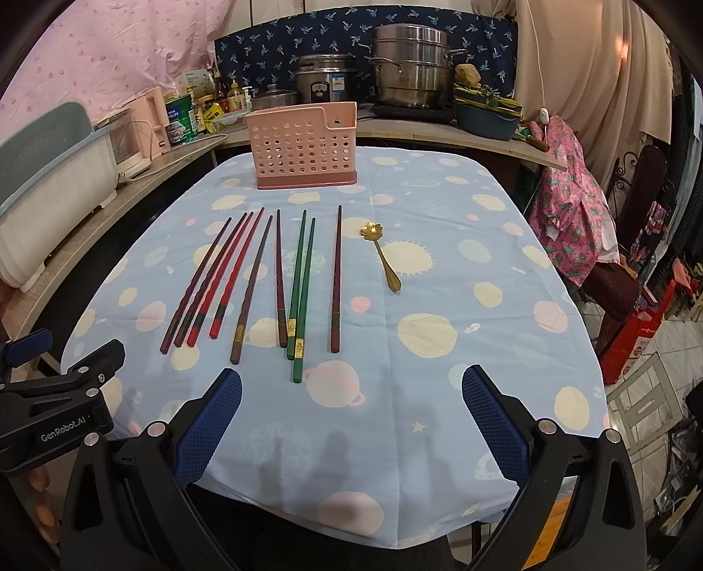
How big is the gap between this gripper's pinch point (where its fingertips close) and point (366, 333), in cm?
11.4

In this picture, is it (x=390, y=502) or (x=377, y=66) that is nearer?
(x=390, y=502)

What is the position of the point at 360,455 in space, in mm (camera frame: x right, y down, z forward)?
(5, 114, 170)

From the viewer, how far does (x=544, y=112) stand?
0.595m

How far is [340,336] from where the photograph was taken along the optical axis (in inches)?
9.52

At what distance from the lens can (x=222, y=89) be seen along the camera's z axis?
2.904 ft

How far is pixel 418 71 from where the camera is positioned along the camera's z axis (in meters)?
0.628

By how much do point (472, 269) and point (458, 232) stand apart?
7.7 cm

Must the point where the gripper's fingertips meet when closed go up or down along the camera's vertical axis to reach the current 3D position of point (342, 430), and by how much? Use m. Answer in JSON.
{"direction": "down", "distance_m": 0.063}

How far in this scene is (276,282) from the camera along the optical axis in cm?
28.5

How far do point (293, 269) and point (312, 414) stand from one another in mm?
168

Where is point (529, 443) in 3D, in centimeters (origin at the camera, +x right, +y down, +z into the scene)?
(5.2, 4.4, 5.9)

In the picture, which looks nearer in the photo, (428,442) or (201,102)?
(428,442)

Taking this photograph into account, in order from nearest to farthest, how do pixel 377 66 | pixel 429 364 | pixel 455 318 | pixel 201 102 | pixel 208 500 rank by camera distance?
pixel 208 500 < pixel 429 364 < pixel 455 318 < pixel 377 66 < pixel 201 102

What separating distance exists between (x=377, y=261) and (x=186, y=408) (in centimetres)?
26.0

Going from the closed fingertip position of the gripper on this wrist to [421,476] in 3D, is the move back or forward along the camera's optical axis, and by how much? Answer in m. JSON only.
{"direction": "forward", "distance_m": 0.027}

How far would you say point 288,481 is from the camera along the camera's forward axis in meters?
0.155

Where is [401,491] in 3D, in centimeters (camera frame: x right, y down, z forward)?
(3.3, 13.5, 15.0)

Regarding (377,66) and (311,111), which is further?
(377,66)

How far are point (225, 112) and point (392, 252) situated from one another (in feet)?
3.808

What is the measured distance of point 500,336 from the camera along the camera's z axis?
0.234 m

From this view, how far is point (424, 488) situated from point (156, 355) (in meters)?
0.270

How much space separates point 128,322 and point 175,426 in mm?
285

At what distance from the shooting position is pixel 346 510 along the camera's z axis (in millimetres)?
141

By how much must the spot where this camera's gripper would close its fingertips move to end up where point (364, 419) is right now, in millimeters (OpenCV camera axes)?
(7, 57, 60)

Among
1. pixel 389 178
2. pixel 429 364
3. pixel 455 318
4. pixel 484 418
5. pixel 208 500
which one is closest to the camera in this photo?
pixel 484 418

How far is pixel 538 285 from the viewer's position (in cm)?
28.0
